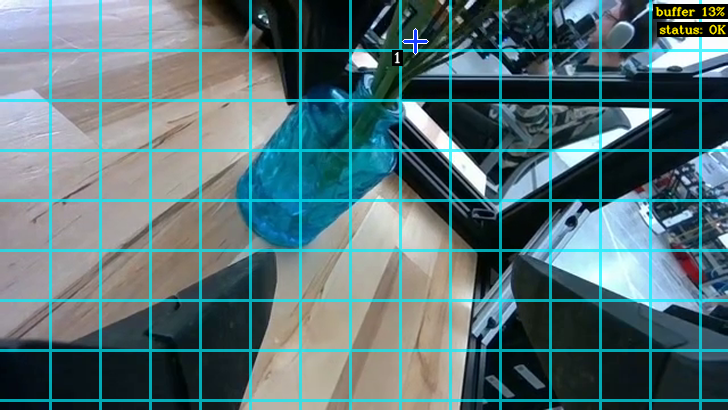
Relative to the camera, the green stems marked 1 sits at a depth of 15.8 centimeters.
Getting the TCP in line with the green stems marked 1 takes 1.1 centimeters to the right and 6.9 centimeters up.
